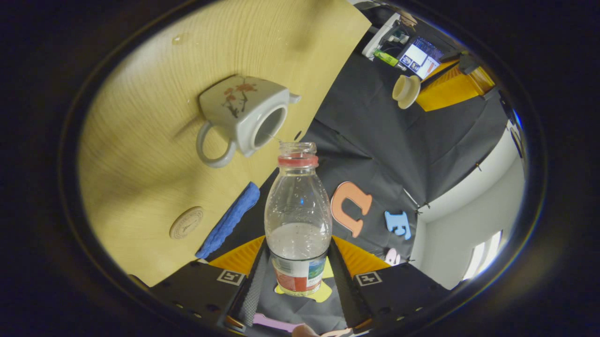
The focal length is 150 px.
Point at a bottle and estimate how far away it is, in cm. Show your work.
Location: (298, 226)
Edges: (264, 219), (331, 219)
Size in pixels = 331 - 264 = 67 px
Real size ≈ 5.1 cm
Depth = focal length · real size / size in pixels = 150 · 5.1 / 67 = 11.4 cm
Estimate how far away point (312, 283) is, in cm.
12.3
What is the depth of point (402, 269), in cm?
6.3
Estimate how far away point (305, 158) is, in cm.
10.5
